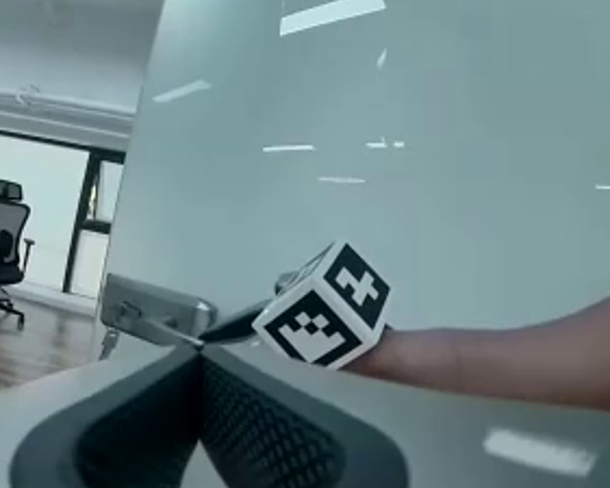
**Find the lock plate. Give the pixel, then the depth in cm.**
x=153, y=313, 37 centimeters

